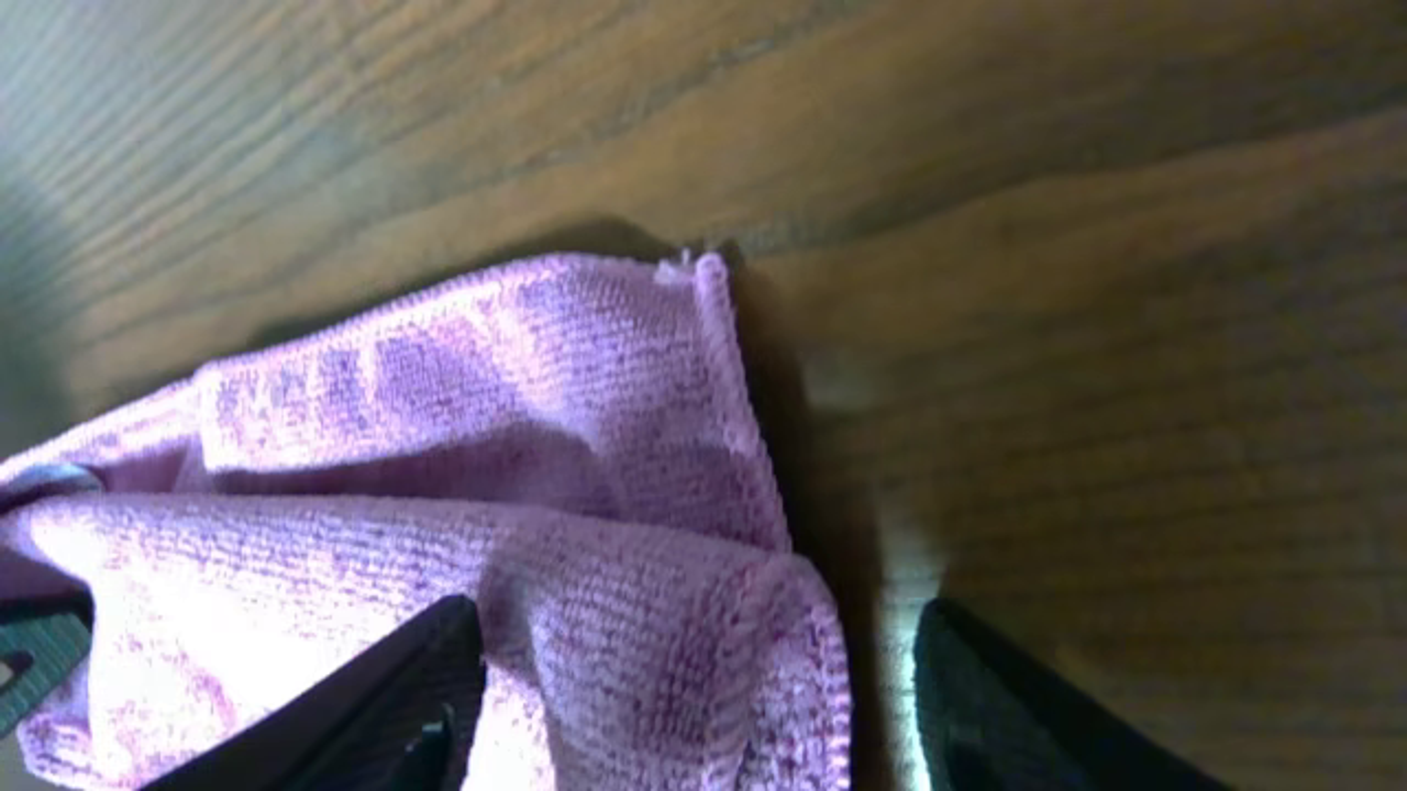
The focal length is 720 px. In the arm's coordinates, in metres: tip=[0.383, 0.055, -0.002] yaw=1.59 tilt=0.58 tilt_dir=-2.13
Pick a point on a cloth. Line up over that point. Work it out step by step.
Cloth: pixel (491, 447)
Where the gripper would land: (695, 654)
Offset right in the picture ≈ -0.052 m
Offset up in the picture ≈ 0.020 m
Picture right, in the arm's axes = (cos(yaw), sin(yaw)) = (cos(1.59), sin(1.59)) = (-0.019, 1.000)
Picture up, in the arm's axes = (-sin(yaw), cos(yaw)) = (-1.000, -0.019)
Move = offset right · picture right + offset up · picture up = -0.052 · (-0.019, 1.000) + 0.020 · (-1.000, -0.019) = (-0.019, -0.052) m
Goal = tip + move = (0.383, 0.055) + (-0.019, -0.052) = (0.364, 0.003) m
Length of the move = √((-0.019)² + (-0.052)²) = 0.055 m
Lined up before the move (within 0.02 m)? 0.055 ≥ 0.02, so no
